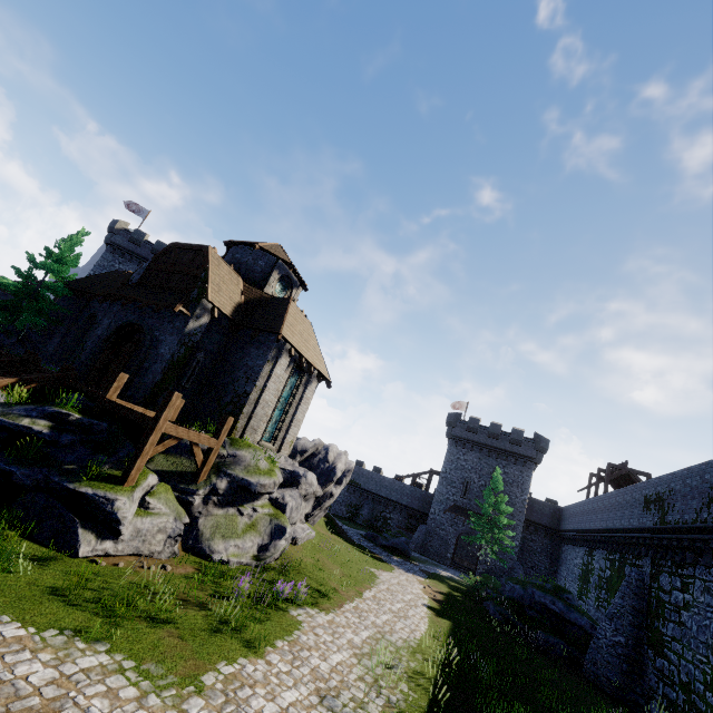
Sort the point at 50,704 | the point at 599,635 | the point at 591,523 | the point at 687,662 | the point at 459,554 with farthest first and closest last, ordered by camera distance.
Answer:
1. the point at 459,554
2. the point at 591,523
3. the point at 599,635
4. the point at 687,662
5. the point at 50,704

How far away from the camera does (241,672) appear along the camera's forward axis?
24.9 ft

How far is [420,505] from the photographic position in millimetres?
46156

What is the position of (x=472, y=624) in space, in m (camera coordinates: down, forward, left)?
(14.60, 19.42, -6.34)

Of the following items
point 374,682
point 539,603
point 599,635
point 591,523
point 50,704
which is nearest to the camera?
point 50,704

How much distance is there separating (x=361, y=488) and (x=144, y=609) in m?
43.1

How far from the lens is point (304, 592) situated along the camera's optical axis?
1255cm

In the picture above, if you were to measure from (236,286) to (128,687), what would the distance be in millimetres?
18211

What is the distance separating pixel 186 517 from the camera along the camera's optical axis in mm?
13164

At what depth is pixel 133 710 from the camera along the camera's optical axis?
5660 mm

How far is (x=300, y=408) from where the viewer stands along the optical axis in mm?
22219

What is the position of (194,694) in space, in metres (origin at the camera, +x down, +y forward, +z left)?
(6.14, 6.47, 2.94)

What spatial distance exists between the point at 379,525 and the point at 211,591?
4012cm

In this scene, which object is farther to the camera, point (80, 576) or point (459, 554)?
point (459, 554)

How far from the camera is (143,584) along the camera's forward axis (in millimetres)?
8938

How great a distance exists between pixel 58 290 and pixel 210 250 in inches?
507

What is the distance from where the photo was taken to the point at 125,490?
11.1 m

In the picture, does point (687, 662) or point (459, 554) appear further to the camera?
point (459, 554)

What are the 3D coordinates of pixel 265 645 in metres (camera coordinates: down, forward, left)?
(7.08, 8.73, 2.22)

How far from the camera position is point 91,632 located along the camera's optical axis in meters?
7.04

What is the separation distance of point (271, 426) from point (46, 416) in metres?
10.7

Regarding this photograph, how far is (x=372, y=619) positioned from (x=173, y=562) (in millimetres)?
7774
